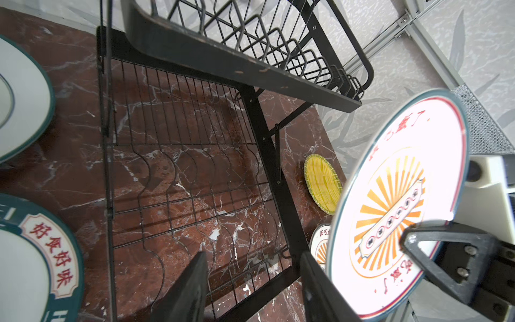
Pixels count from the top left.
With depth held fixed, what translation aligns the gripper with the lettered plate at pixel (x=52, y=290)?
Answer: Just 20.4 centimeters to the left and 10.2 centimeters down.
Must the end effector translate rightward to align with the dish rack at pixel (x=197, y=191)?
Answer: no
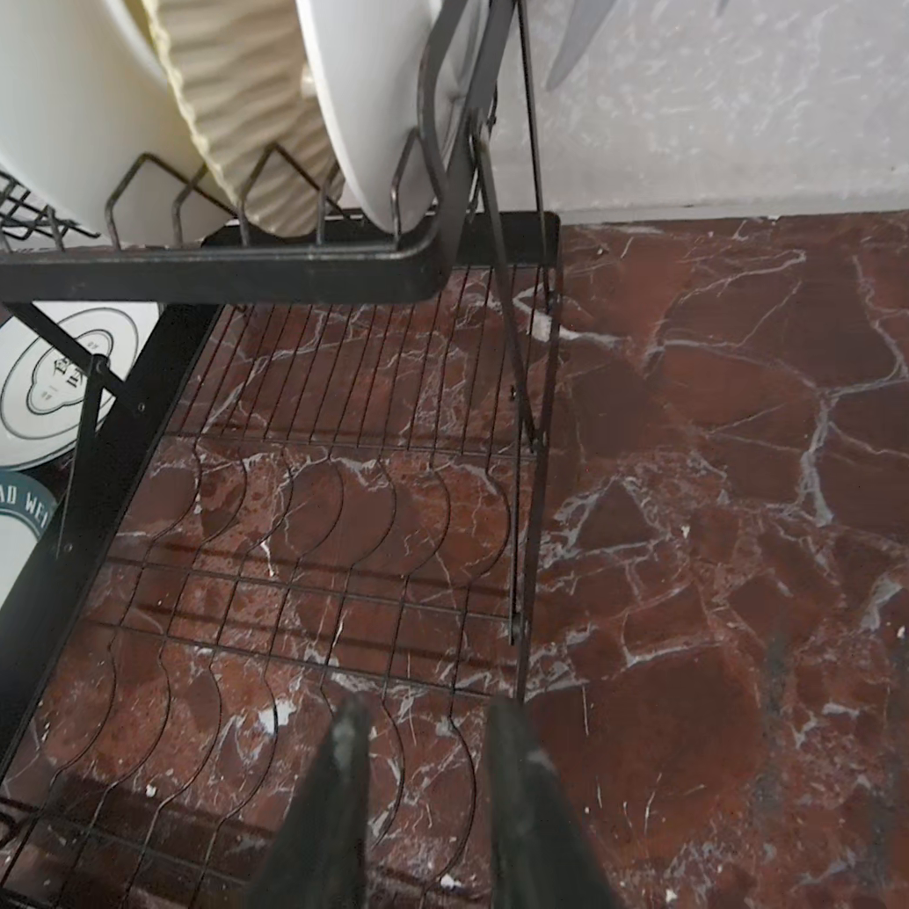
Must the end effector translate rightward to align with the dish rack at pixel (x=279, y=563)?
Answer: no
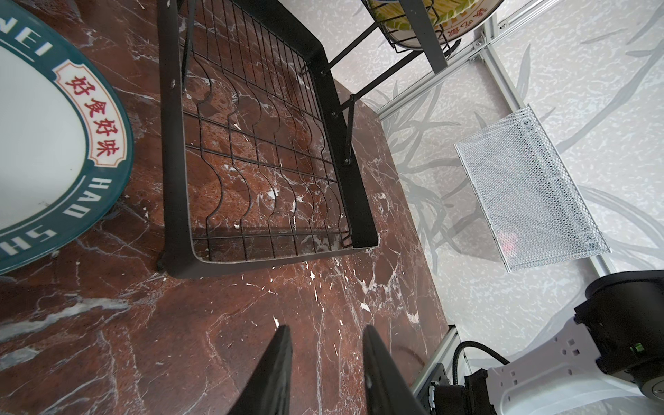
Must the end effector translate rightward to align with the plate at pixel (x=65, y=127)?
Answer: no
